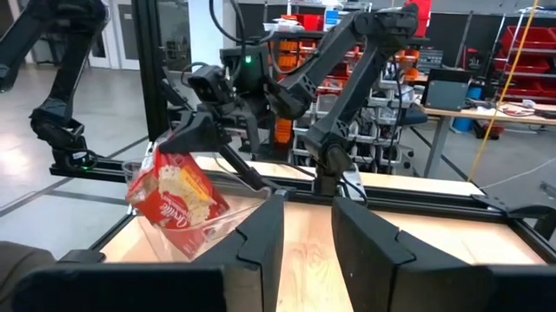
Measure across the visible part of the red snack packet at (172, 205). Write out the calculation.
Real span ~ 9.0 cm
Edge pixels: (155, 223), (204, 174)
Span in the image = sqrt((204 - 155)**2 + (223 - 174)**2) = 69 px
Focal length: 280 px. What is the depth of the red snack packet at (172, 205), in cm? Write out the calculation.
Distance = focal length * real span / span in the image = 280 * 9.0 / 69 = 36.5 cm
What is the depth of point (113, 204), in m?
1.913
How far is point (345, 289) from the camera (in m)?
0.391
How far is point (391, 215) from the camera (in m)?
0.566
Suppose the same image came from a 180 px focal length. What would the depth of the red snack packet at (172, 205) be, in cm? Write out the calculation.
Distance = focal length * real span / span in the image = 180 * 9.0 / 69 = 23.5 cm
